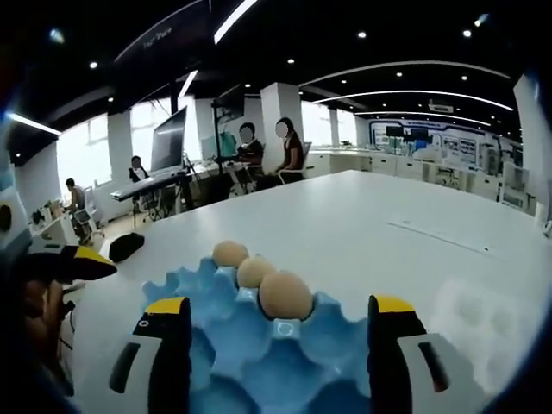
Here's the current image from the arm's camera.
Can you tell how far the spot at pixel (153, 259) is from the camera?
Approximately 0.277 meters
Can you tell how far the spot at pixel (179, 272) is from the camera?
Approximately 0.184 meters
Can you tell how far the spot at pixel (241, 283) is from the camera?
Approximately 0.159 meters
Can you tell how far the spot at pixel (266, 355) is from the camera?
Approximately 0.094 meters
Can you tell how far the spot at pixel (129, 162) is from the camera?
Approximately 3.235 meters
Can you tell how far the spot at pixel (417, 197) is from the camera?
Approximately 0.469 meters
